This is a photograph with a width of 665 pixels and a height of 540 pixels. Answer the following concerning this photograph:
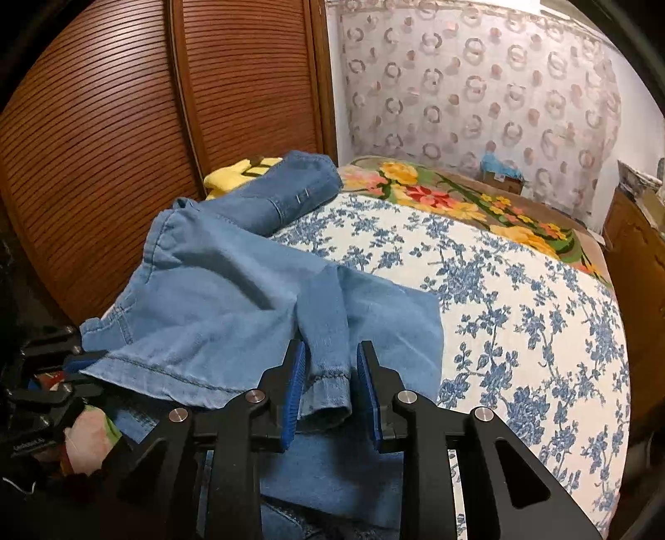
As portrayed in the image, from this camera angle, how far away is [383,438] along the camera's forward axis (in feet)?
0.216

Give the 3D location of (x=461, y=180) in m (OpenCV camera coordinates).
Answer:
(0.696, -0.563, 1.243)

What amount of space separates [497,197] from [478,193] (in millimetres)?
115

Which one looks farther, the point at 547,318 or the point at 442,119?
the point at 442,119

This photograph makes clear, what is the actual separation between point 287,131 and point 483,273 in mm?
1086

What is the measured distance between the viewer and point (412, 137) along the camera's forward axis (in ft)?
5.851

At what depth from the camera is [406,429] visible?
0.068 meters

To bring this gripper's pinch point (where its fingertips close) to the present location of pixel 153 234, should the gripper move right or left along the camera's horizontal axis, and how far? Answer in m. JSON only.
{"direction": "left", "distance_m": 0.211}

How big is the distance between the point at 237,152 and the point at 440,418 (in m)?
1.052

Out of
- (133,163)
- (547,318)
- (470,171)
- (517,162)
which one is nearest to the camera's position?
(547,318)

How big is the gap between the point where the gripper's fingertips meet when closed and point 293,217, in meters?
0.342

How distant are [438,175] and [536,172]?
0.890 metres

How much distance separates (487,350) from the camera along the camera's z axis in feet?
0.730

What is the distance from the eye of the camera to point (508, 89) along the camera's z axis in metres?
1.098

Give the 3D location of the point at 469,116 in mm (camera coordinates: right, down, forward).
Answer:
(971, -1183, 1416)

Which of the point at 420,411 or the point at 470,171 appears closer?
the point at 420,411

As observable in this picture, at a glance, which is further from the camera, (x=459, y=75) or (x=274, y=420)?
(x=459, y=75)

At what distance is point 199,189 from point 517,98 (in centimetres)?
195.3

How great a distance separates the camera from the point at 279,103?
94.1 centimetres

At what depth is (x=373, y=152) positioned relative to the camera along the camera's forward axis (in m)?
2.074

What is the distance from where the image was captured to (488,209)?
1006 mm

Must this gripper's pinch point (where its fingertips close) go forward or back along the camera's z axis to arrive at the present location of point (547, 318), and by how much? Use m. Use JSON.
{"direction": "forward", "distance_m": 0.111}

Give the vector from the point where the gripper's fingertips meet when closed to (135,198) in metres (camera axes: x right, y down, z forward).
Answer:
(-0.603, -0.302, 0.494)

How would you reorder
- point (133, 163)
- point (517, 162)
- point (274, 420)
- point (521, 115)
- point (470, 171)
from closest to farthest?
point (274, 420) < point (133, 163) < point (521, 115) < point (517, 162) < point (470, 171)

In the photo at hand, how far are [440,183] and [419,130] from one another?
0.860 m

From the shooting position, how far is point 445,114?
1510 mm

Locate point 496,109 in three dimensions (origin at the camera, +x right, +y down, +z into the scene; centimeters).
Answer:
(112.4, -120.2, 125.7)
